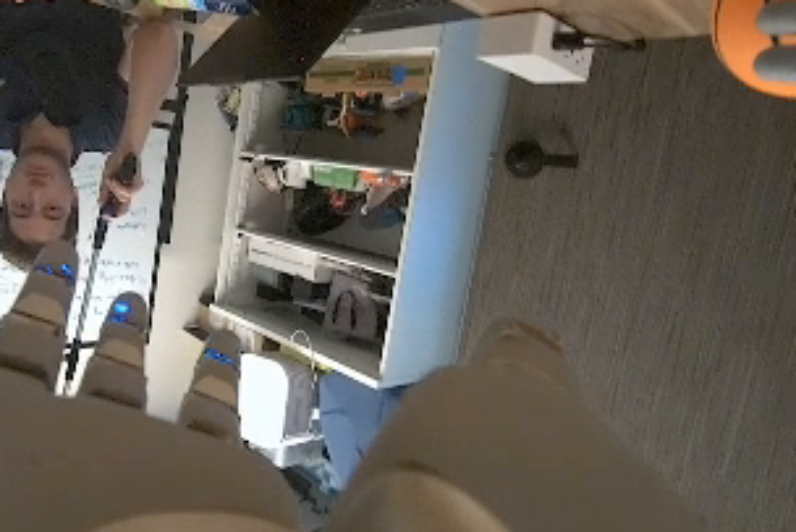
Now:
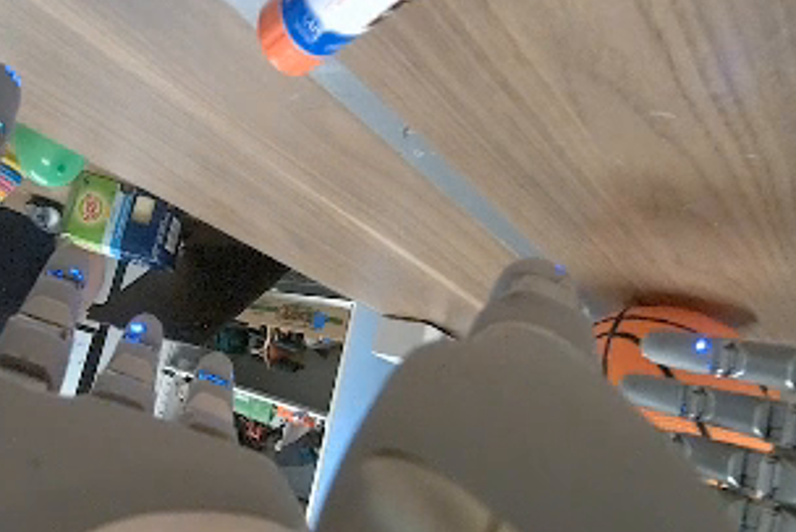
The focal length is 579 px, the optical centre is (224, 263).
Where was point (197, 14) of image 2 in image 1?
out of view
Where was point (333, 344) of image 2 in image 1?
[415, 99]
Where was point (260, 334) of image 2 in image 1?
[336, 103]
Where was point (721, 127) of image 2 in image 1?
out of view
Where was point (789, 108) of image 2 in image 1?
out of view
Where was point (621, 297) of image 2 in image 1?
out of view
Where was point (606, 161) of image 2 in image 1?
out of view
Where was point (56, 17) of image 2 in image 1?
out of view
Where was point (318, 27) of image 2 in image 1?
out of view
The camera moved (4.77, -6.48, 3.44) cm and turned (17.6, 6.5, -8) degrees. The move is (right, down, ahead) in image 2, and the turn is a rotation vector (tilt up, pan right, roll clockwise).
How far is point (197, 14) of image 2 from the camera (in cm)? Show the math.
Same point in image 1: out of view, so can't triangulate
Estimated depth ≈ 23.1 cm
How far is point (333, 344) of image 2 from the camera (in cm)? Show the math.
Same point in image 1: (415, 99)
Lens distortion: small, but non-square pixels can throw off triangulation
Estimated depth ≈ 178.2 cm
